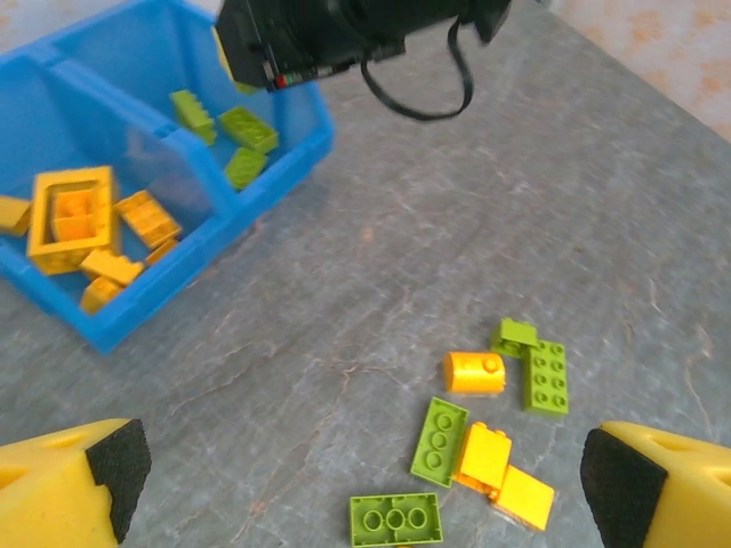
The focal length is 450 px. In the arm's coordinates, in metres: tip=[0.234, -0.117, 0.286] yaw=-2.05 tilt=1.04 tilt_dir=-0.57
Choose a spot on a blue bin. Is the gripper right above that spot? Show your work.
Blue bin: pixel (85, 91)
Spot straight below the gripper: (310, 531)
Error right in the picture ≈ -0.216 m
Error up in the picture ≈ 0.315 m
Picture right, in the arm's axes = (cos(yaw), sin(yaw)) = (cos(-2.05), sin(-2.05)) = (-0.461, -0.887)
Picture up, in the arm's axes = (-sin(yaw), cos(yaw)) = (0.887, -0.461)
Move = error right · picture right + error up · picture up = -0.216 · (-0.461, -0.887) + 0.315 · (0.887, -0.461) = (0.379, 0.046) m
New position = tip + move = (0.234, -0.117) + (0.379, 0.046) = (0.613, -0.071) m
Length of the move = √(0.379² + 0.046²) = 0.382 m
Lined up (within 0.02 m)? 0.382 ≥ 0.02, so no
